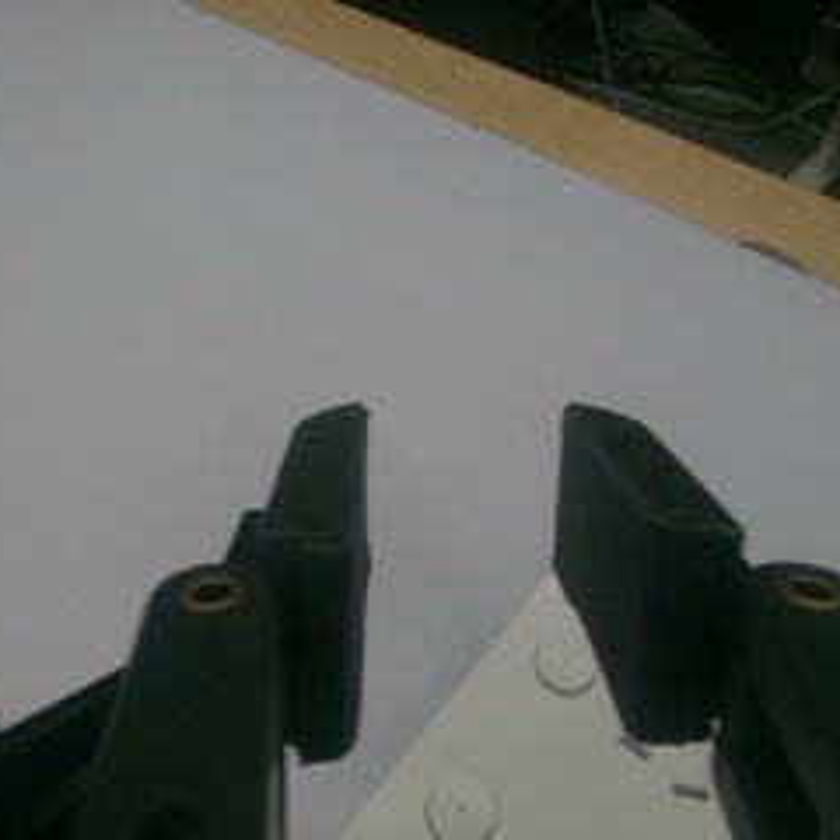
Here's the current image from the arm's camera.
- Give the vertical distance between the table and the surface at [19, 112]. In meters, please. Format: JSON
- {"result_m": 0.000}
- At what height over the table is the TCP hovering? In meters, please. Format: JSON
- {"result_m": 0.111}
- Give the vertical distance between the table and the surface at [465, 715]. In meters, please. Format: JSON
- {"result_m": 0.031}
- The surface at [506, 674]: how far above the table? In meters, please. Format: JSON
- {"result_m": 0.031}
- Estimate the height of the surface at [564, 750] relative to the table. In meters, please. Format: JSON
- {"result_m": 0.031}
